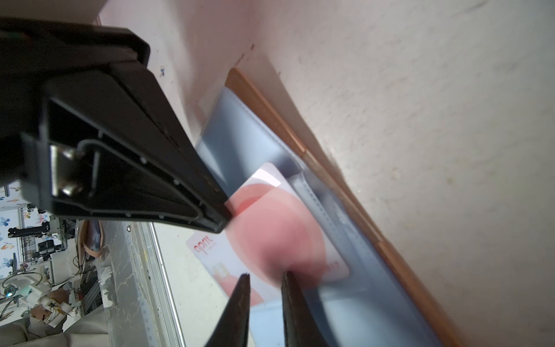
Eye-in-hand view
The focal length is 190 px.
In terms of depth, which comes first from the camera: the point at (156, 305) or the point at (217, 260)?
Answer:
the point at (217, 260)
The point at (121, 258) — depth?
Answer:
0.355 metres
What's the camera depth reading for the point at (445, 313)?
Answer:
0.062 metres
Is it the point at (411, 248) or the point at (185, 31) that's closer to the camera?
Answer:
the point at (411, 248)
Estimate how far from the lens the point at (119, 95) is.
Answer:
0.076 metres
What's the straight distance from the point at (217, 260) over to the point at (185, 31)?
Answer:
0.159 metres
